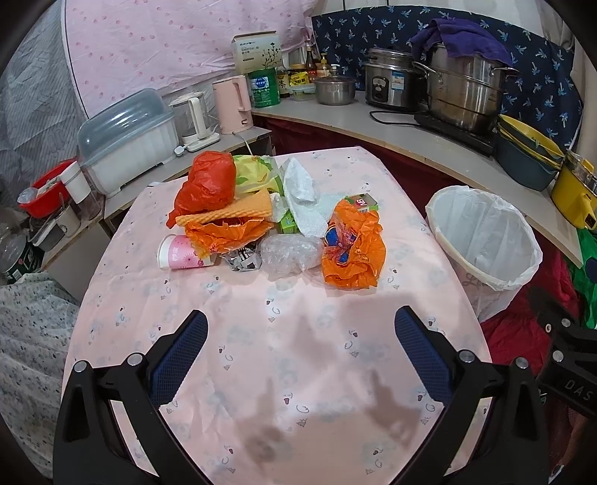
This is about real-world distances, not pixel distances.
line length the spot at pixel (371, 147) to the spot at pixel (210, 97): 829 millimetres.
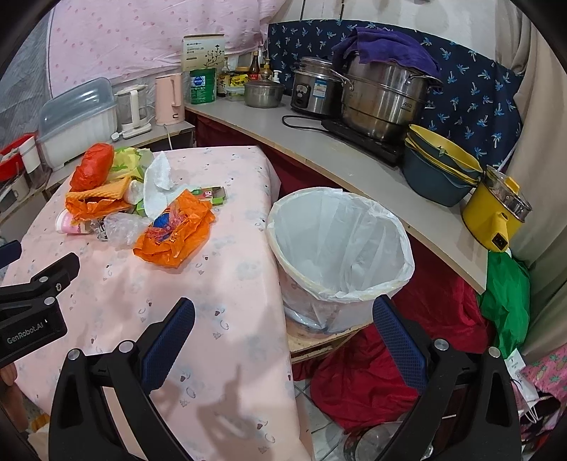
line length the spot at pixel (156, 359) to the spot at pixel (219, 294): 205 millimetres.
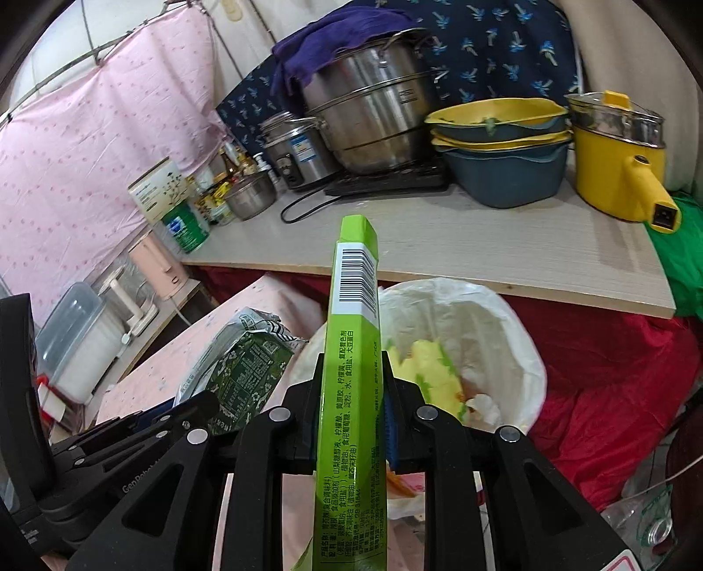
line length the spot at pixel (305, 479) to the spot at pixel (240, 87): 1310 millimetres.
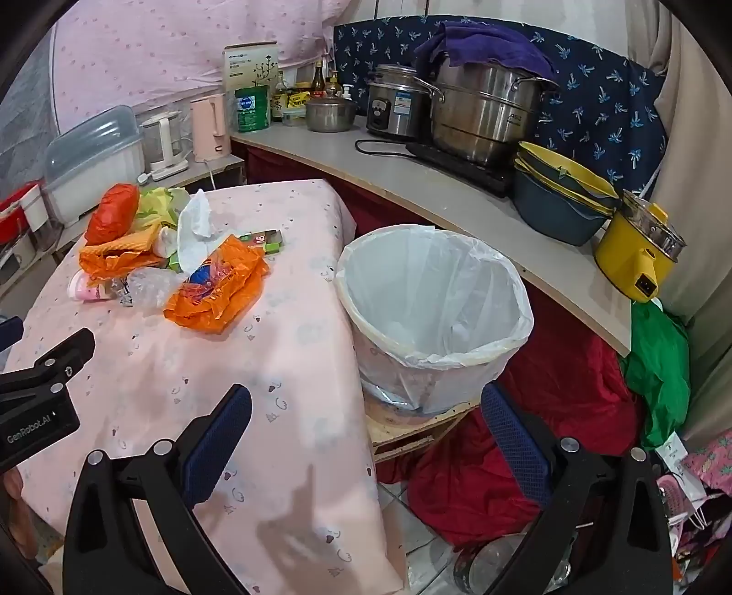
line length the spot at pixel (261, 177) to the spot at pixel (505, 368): 1004 millimetres.
